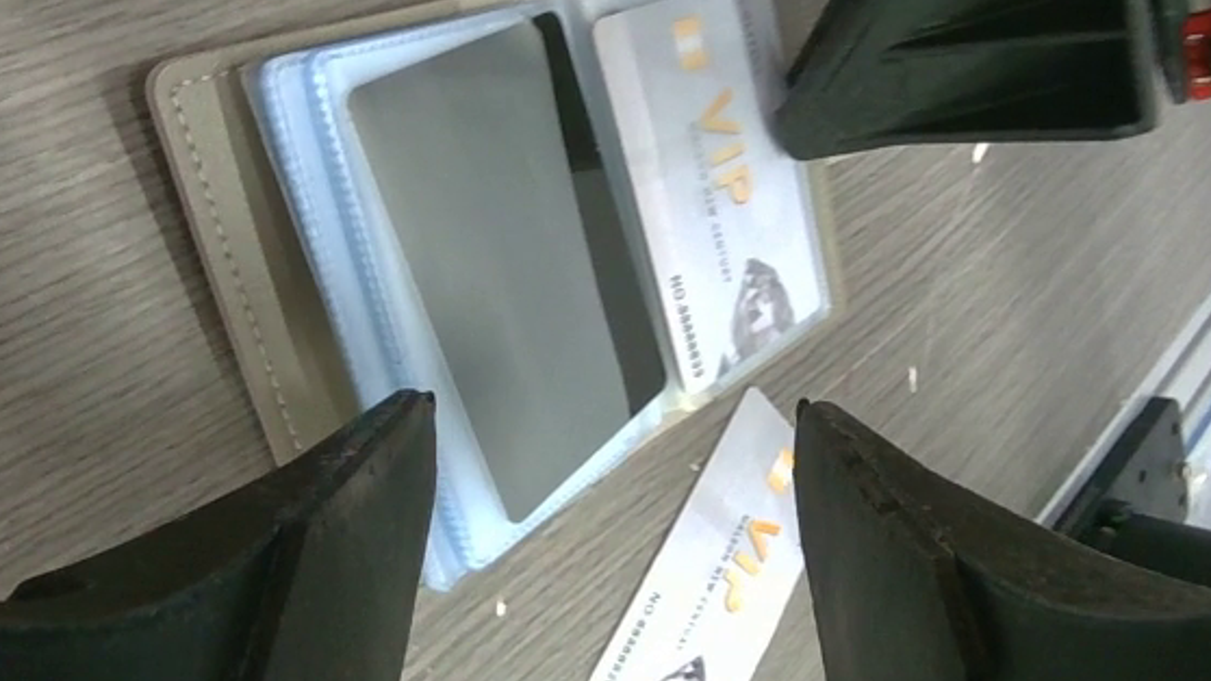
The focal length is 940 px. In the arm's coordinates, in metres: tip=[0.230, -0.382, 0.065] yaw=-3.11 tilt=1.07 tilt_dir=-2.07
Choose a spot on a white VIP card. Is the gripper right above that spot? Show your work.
White VIP card: pixel (717, 176)
Spot straight below the gripper: (485, 393)
Gap right in the image ≈ 0.062 m
Gap up in the image ≈ 0.046 m
Image right, in the arm's axes = (cos(yaw), sin(yaw)) = (cos(-3.11), sin(-3.11)) = (-1.000, -0.032)
Image up, in the arm's axes = (-sin(yaw), cos(yaw)) = (0.032, -1.000)
Move = gap right × image right + gap up × image up = 0.062 × (-1.000, -0.032) + 0.046 × (0.032, -1.000) = (-0.061, -0.048) m
Goal = tip + move = (0.230, -0.382) + (-0.061, -0.048) = (0.169, -0.430) m
Length of the move = √((-0.061)² + (-0.048)²) = 0.078 m
Lined up (within 0.02 m)? 0.078 ≥ 0.02, so no
